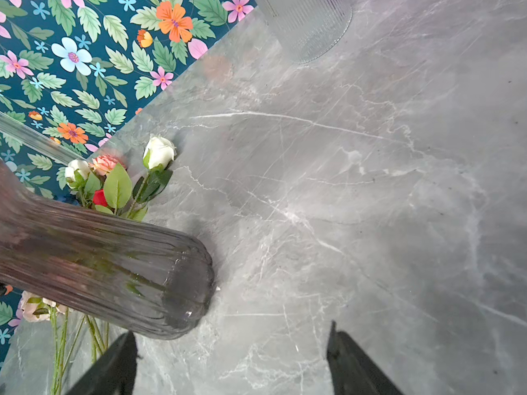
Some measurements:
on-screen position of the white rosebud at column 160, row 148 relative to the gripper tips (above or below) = above
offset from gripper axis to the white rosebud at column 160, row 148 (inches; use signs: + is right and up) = (-4, -2)
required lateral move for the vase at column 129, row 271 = left
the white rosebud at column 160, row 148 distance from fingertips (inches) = 15
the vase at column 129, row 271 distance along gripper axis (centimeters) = 12
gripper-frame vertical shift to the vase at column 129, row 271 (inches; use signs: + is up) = -3
